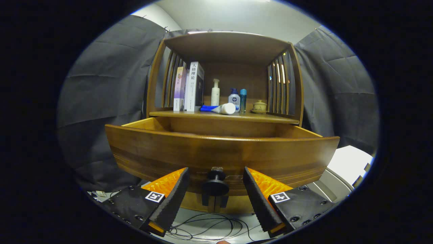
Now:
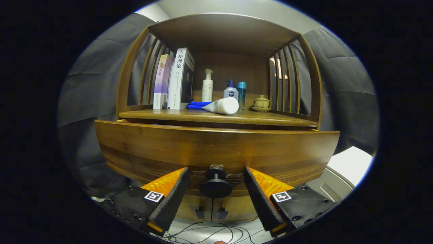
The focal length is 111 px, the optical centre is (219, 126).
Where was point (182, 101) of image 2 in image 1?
[196, 105]
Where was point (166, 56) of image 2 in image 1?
[182, 68]
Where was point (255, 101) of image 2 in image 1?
[254, 105]
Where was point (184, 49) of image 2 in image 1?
[196, 63]
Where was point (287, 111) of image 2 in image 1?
[280, 113]
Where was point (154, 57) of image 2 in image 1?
[172, 67]
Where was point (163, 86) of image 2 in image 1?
[181, 93]
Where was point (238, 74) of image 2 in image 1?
[241, 81]
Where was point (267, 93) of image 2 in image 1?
[266, 97]
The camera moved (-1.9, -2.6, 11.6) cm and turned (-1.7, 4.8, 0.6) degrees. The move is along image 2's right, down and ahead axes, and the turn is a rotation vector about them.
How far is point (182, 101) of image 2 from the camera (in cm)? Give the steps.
Same point in image 1: (196, 105)
Lens distortion: too large to triangulate
Estimated depth ≈ 36.7 cm
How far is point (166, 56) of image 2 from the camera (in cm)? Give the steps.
Same point in image 1: (182, 68)
Lens distortion: too large to triangulate
Estimated depth ≈ 28.9 cm
